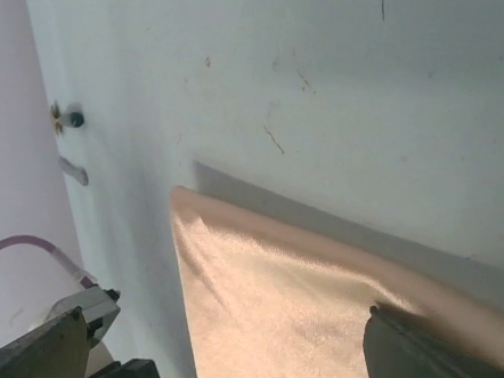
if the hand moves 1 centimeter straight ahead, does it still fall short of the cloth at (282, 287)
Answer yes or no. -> Yes
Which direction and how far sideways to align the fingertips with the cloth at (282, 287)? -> Right by 2.1 centimeters
